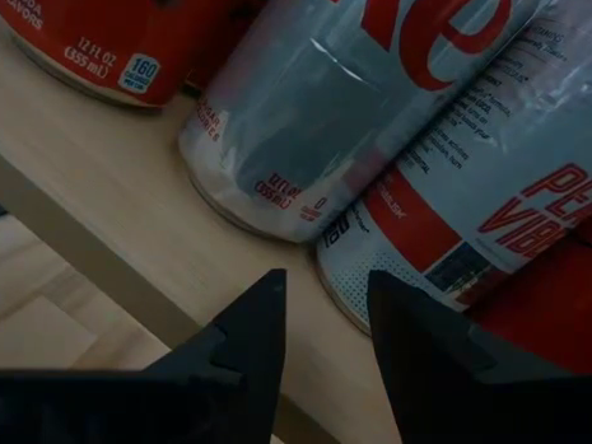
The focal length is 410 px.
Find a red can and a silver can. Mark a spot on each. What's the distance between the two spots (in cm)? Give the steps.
Red can: pixel (117, 38), depth ≈ 11.9 cm
Silver can: pixel (573, 115), depth ≈ 9.9 cm
Gap across the image ≈ 12.2 cm
Depth gap = 11.9 - 9.9 = 2.0 cm
Distance = √(gap across the image² + depth gap²) = √(12.2² + 2.0²) = 12.4 cm
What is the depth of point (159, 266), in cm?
9.9
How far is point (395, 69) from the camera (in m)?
0.108
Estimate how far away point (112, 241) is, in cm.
9.5
